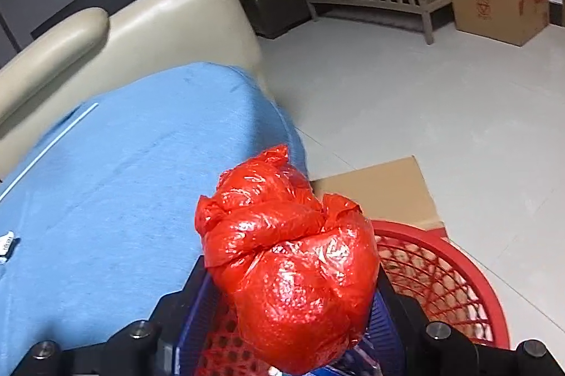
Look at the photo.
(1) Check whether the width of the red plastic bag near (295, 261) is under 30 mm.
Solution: No.
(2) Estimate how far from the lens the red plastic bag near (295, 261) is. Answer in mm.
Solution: 94 mm.
